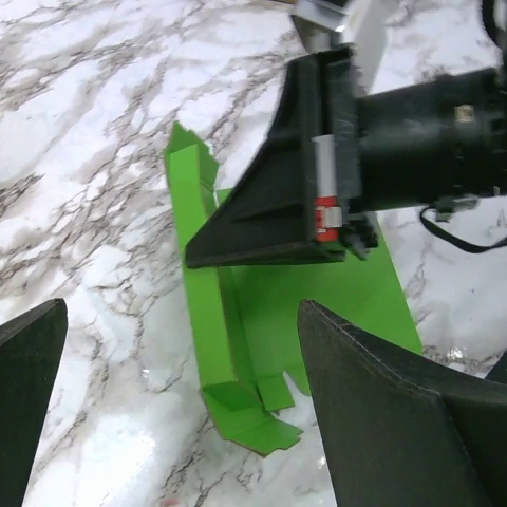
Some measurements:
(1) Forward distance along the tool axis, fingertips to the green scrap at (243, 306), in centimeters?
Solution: around 9.4 centimeters
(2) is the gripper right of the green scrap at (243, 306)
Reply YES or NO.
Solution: NO
